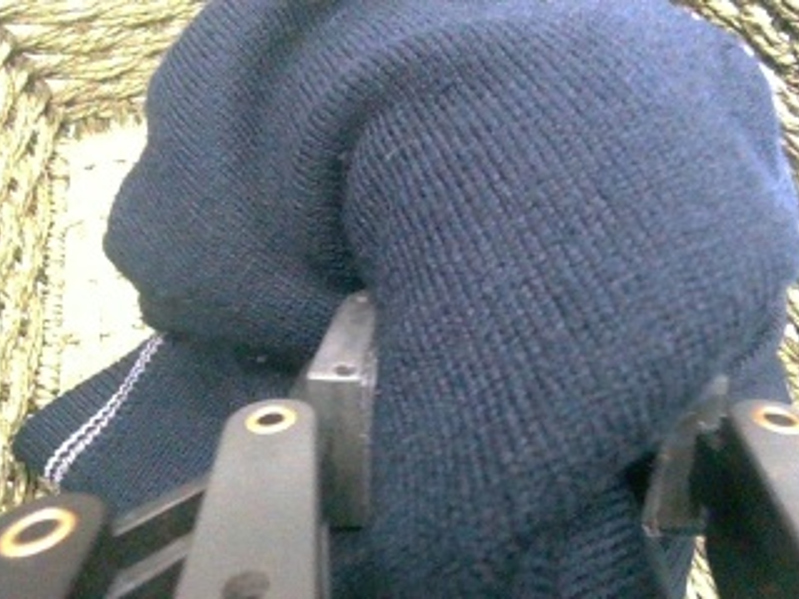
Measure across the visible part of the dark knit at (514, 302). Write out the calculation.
True span ≈ 11.7 cm
Edge pixels: (141, 161), (763, 396)
Span in pixels = √((763 - 141)² + (396 - 161)²) = 665 px
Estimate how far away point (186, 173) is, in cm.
9.8
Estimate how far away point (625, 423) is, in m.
0.07
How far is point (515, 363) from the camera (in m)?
0.07
